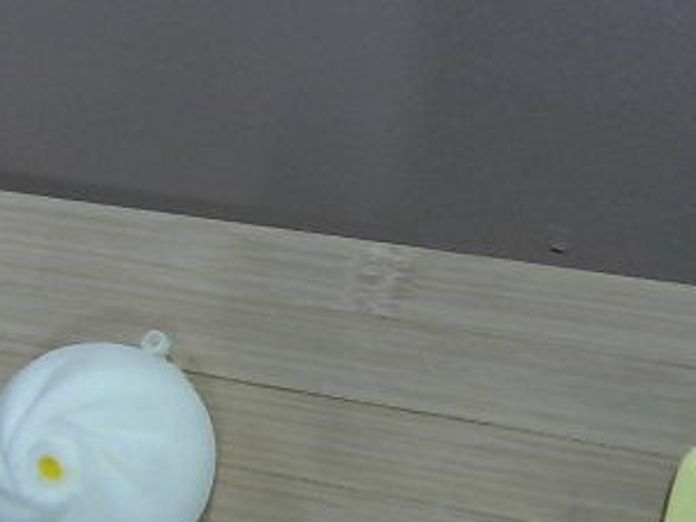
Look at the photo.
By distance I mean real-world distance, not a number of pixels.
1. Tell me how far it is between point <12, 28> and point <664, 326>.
210 millimeters
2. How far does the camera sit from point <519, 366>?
264 millimeters
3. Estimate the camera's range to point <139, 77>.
318 millimeters
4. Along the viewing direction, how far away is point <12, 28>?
331 millimeters
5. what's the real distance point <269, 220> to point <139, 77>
58 millimeters
